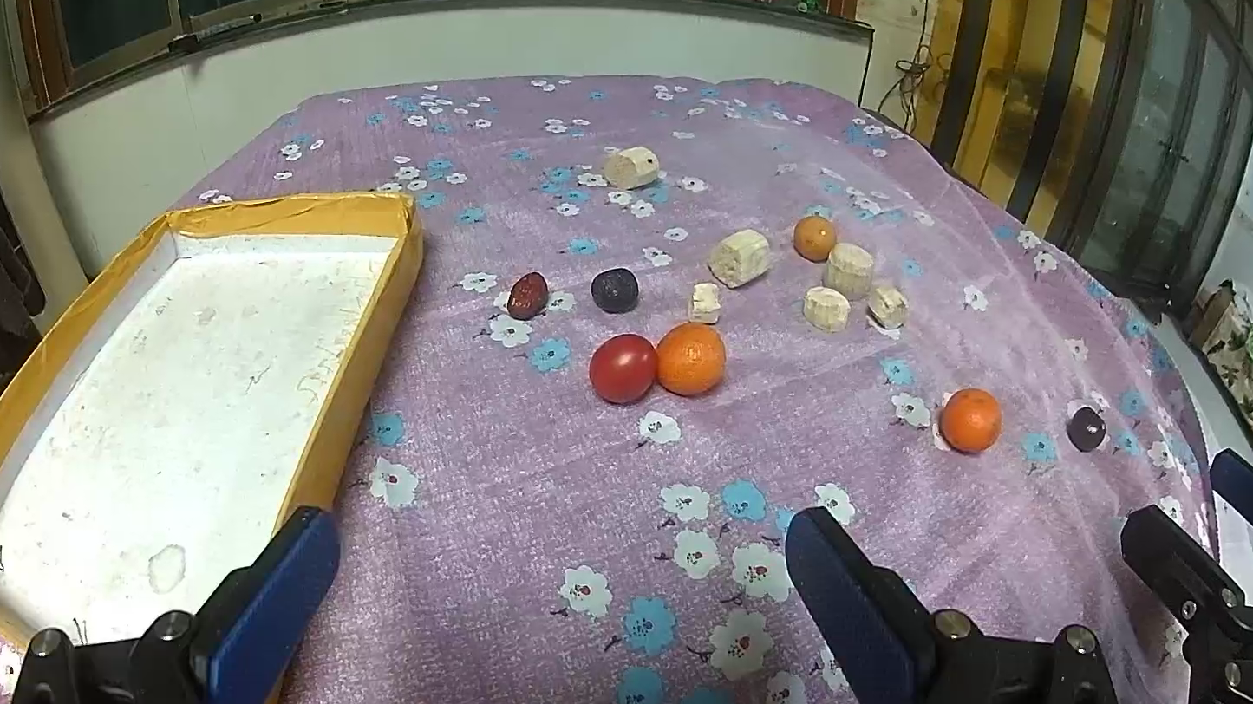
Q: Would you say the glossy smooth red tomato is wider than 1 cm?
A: Yes
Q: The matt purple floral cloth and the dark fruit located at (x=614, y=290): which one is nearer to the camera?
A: The matt purple floral cloth
